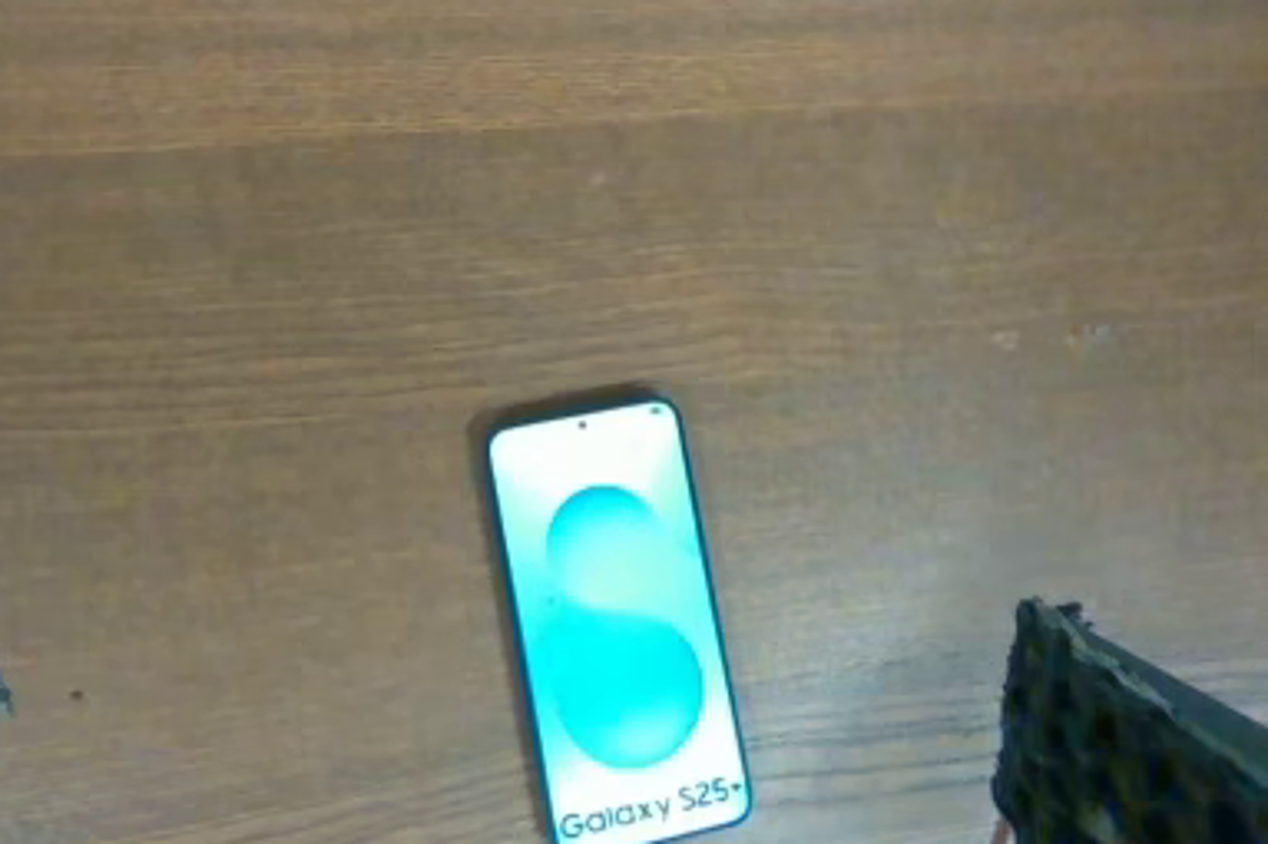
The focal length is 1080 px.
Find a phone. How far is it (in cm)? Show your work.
Position in the image: (640, 752)
Opposite edges: (520, 643), (713, 608)
Size in the image = sqrt((713 - 520)^2 + (643 - 608)^2) = 196 px
Actual size: about 7.3 cm
Distance from the camera = focal length * actual size / size in the image = 1080 * 7.3 / 196 = 40.2 cm
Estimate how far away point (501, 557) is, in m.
0.400
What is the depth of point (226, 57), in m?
0.410
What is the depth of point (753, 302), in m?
0.430
